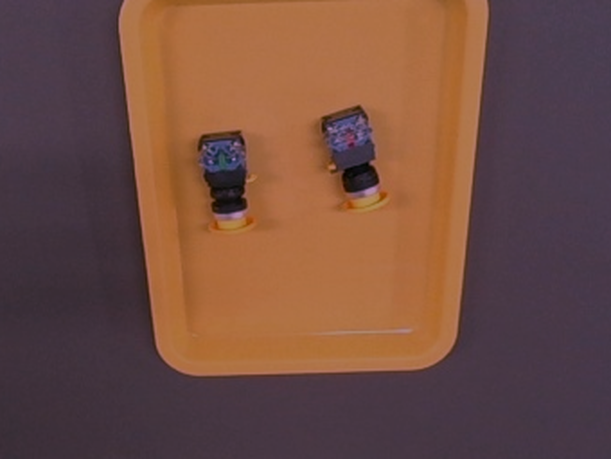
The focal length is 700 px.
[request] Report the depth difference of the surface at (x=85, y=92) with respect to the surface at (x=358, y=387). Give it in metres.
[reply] -0.112 metres
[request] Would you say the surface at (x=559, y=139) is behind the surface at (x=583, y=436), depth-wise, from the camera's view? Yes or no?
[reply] no
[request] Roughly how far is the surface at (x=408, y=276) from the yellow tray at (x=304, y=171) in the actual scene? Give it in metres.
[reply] 0.133 metres
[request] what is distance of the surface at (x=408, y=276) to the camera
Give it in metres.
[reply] 0.621 metres
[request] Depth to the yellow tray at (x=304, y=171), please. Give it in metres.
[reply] 0.581 metres
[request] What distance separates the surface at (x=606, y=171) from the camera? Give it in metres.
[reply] 0.599 metres
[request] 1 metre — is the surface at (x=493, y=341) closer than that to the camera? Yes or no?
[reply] yes
